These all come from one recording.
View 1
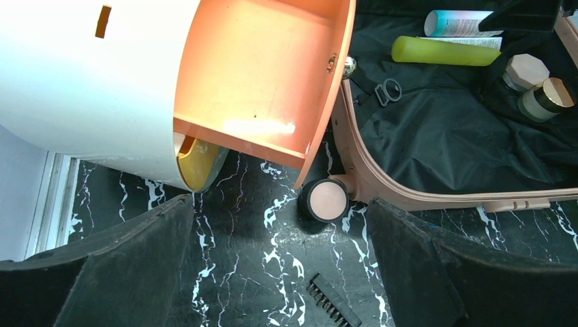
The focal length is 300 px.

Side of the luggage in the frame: right.
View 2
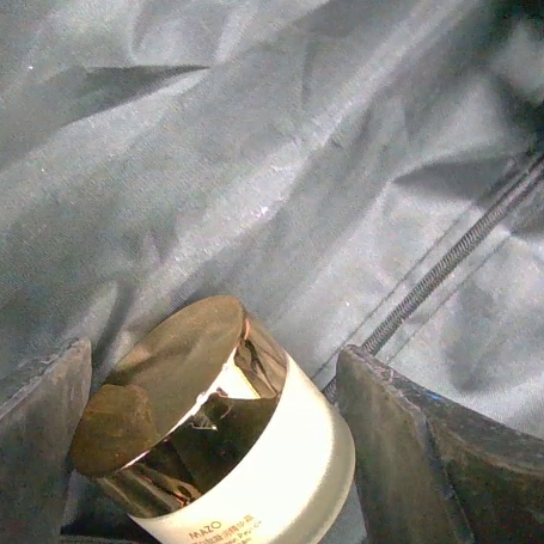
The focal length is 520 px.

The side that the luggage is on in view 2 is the right.
